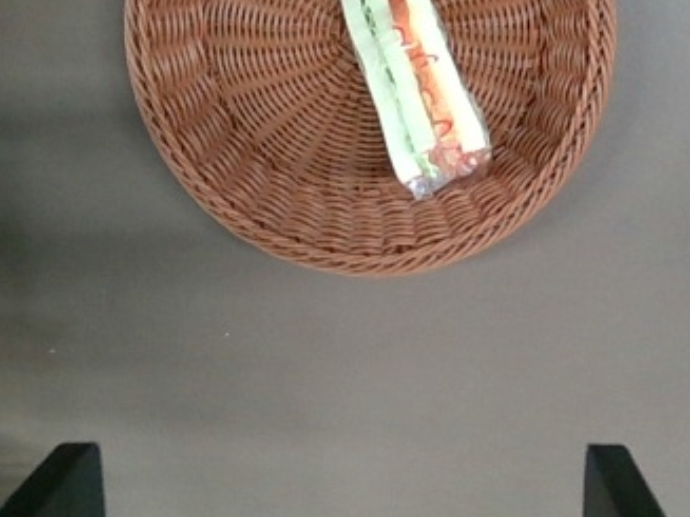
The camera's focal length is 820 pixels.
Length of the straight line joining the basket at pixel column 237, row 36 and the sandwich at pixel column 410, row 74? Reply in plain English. The distance of the basket at pixel column 237, row 36 from the sandwich at pixel column 410, row 74 is about 143 mm.
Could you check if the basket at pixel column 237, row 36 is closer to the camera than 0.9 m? yes
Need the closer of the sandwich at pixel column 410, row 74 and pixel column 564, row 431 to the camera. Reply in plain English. Looking at the sandwich at pixel column 410, row 74 and pixel column 564, row 431, what sits nearer the lens is the sandwich at pixel column 410, row 74.
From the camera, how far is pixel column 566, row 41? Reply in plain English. The depth of pixel column 566, row 41 is 484 mm.
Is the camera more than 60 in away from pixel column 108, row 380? no
